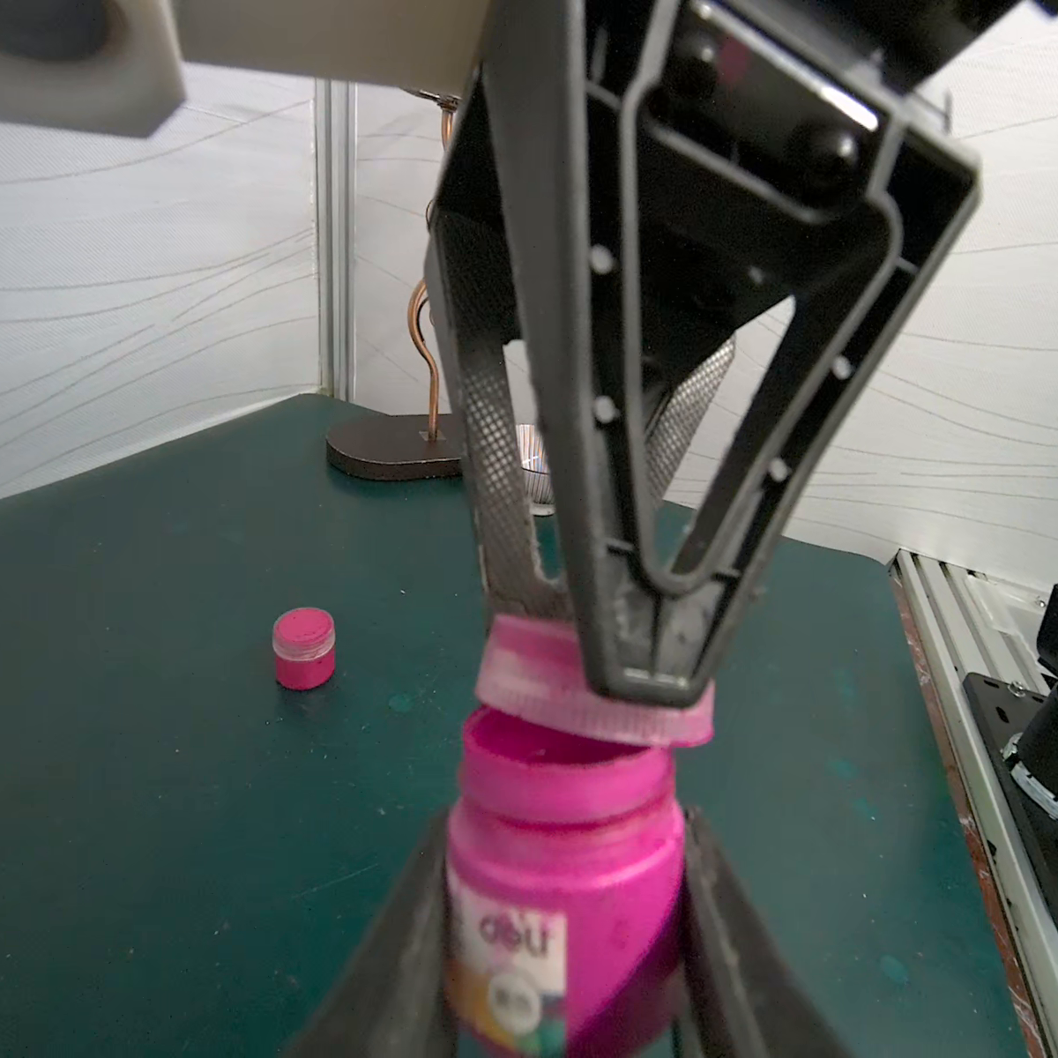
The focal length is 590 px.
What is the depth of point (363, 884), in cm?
26.5
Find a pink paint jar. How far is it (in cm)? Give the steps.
Position in the image: (563, 872)
Opposite edges: (447, 879), (680, 888)
Size in the image = √((680 − 447)² + (888 − 879)²) = 233 px
Real size ≈ 2.9 cm
Distance = focal length × real size ÷ size in the image = 590 × 2.9 ÷ 233 = 7.3 cm
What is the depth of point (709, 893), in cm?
7.1
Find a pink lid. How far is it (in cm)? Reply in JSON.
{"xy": [534, 685], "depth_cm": 7.8}
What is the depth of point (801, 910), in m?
0.29
